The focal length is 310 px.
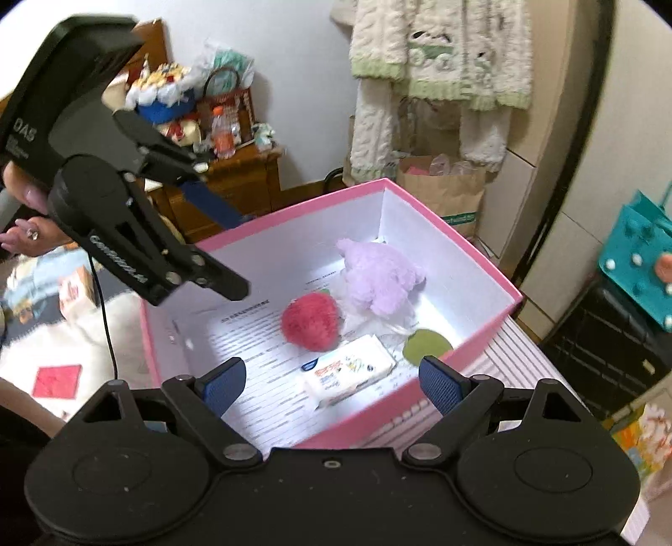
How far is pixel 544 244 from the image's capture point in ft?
2.749

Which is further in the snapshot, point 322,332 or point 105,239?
point 322,332

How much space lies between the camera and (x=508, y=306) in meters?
0.221

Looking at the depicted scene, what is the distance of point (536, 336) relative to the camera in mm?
999

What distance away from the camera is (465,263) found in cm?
27.5

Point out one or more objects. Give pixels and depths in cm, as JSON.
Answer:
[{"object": "box", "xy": [496, 318], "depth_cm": 21.6}, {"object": "wooden cabinet", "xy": [235, 177], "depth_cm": 92.1}]

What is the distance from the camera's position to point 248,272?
32.4 centimetres

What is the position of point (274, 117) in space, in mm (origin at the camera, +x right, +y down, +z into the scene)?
(-242, -728, 1159)

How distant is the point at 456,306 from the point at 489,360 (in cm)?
7.5

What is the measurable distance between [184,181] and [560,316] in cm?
112.8

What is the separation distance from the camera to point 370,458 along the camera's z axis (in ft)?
0.194

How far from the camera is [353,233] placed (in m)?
0.369

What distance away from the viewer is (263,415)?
0.273 metres

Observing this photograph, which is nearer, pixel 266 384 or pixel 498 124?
pixel 266 384

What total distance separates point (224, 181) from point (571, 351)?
1.145 meters

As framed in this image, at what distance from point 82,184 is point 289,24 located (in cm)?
124.5

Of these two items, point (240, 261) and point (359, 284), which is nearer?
point (359, 284)

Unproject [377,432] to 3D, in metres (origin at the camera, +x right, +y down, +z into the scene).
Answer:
(0.042, 0.130, 0.266)
